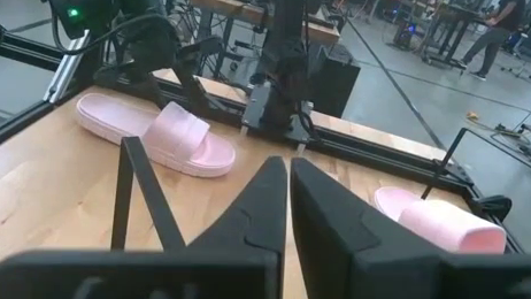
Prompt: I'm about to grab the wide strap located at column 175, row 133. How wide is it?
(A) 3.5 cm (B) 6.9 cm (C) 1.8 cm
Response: (B)

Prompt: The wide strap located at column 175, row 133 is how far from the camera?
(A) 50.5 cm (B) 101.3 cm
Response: (A)

